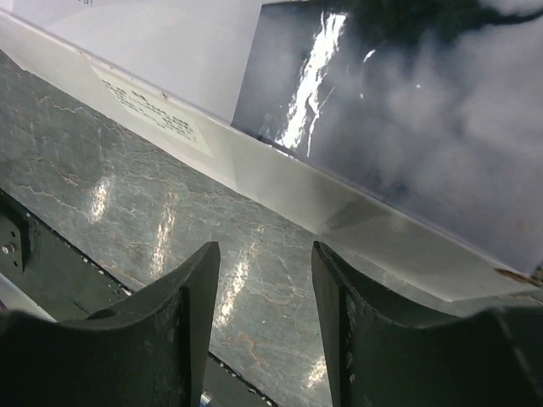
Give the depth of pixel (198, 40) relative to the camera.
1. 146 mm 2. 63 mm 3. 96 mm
3.
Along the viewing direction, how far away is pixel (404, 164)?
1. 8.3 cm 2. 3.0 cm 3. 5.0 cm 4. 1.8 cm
1.
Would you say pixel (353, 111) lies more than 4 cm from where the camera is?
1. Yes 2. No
1.
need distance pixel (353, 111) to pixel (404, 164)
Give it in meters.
0.019 m
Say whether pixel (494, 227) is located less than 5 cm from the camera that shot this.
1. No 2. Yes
1.
